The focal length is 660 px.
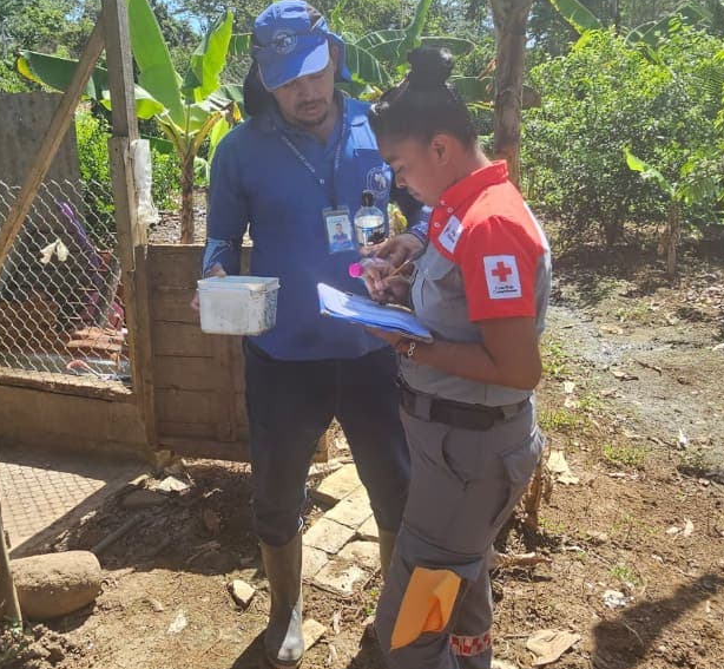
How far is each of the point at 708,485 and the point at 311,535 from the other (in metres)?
2.25

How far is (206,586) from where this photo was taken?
9.74ft

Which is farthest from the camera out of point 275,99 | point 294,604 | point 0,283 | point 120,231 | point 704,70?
point 704,70

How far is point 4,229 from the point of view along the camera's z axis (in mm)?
3118

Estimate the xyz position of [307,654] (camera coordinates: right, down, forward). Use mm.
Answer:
(-212, 1239, 2583)

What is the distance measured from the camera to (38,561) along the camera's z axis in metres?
2.83

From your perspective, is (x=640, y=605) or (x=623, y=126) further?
(x=623, y=126)

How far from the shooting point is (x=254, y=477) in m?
2.45

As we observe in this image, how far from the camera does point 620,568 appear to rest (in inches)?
116

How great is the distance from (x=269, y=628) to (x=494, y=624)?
2.93ft

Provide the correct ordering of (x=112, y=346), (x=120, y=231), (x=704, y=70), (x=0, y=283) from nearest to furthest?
1. (x=120, y=231)
2. (x=112, y=346)
3. (x=0, y=283)
4. (x=704, y=70)

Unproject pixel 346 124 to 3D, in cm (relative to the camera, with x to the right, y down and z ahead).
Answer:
(-5, -72, 227)

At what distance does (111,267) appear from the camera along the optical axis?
19.8 feet

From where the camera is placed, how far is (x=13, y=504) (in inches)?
148

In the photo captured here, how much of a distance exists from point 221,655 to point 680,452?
2978 millimetres

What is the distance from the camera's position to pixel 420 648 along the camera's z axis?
174cm

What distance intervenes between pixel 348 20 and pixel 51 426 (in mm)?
23342

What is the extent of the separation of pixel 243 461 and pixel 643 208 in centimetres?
702

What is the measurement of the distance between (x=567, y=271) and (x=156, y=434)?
6.26m

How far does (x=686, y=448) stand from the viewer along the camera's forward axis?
4125 millimetres

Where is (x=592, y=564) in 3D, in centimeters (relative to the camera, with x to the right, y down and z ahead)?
(104, 104, 299)

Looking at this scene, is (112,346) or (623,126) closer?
(112,346)

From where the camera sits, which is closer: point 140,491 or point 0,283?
point 140,491
